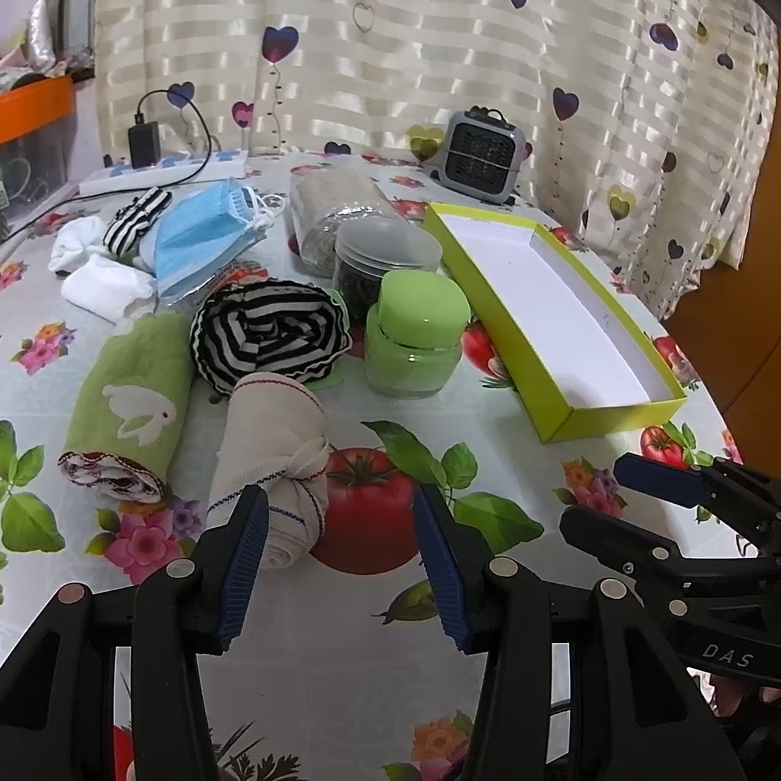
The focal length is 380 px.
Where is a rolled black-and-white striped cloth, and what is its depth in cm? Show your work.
Pixel: (271, 336)
Opposite edges: (189, 347), (349, 318)
Span in the image = sqrt((349 - 189)**2 + (347 - 318)**2) = 163 px
True span ~ 9.0 cm
Distance from the camera = focal length * true span / span in the image = 380 * 9.0 / 163 = 21.0 cm
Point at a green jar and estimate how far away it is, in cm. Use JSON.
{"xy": [415, 339], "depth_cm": 18.7}
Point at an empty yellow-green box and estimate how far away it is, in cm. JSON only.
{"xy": [555, 309], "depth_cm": 31.2}
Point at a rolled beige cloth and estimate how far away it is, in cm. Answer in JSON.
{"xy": [271, 458], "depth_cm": 13.9}
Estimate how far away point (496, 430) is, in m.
0.215
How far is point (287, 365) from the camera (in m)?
0.214
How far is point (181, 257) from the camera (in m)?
0.228
